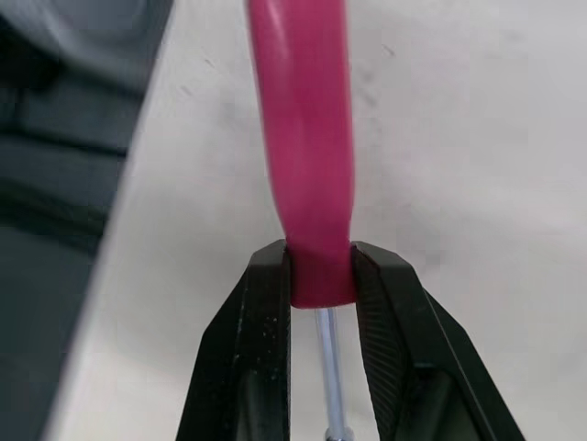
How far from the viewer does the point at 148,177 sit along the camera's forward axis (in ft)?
0.502

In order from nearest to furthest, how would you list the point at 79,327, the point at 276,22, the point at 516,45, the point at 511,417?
the point at 511,417 → the point at 276,22 → the point at 516,45 → the point at 79,327

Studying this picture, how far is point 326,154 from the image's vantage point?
0.272 feet

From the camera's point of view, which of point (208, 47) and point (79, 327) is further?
point (79, 327)

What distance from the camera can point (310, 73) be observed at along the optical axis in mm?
79

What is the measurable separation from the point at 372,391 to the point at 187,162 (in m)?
0.113

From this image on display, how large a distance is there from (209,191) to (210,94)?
3.9 centimetres

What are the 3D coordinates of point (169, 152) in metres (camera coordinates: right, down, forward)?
(-0.053, -0.029, 0.150)

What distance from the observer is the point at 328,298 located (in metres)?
0.088

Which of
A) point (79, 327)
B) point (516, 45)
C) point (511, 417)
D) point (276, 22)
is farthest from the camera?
point (79, 327)

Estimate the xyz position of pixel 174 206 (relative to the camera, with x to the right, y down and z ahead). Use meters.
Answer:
(-0.051, -0.007, 0.152)

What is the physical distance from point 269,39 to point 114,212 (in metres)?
0.115

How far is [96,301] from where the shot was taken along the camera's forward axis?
0.165 meters

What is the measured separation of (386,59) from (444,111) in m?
0.030

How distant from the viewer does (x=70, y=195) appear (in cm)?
87.7

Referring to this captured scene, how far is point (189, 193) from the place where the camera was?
0.494ft

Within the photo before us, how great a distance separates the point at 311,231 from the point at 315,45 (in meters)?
0.042

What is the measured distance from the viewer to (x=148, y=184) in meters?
0.153

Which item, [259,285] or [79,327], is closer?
[259,285]

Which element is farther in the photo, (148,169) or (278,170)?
(148,169)

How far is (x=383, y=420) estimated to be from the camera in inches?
2.80

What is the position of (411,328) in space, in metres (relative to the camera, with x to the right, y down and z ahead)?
(0.020, 0.018, 0.063)

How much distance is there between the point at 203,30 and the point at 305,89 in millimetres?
86
